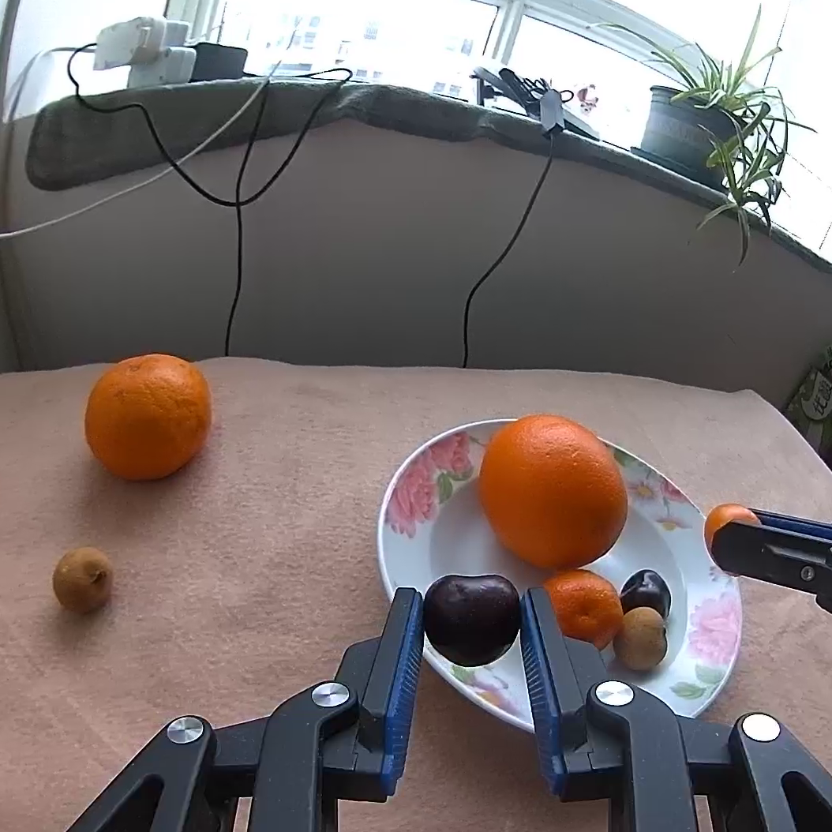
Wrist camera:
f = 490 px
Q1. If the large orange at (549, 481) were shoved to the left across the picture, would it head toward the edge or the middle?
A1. the middle

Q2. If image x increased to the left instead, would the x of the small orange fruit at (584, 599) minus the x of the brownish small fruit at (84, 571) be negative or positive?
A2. negative

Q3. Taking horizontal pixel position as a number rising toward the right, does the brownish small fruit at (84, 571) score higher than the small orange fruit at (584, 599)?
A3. no

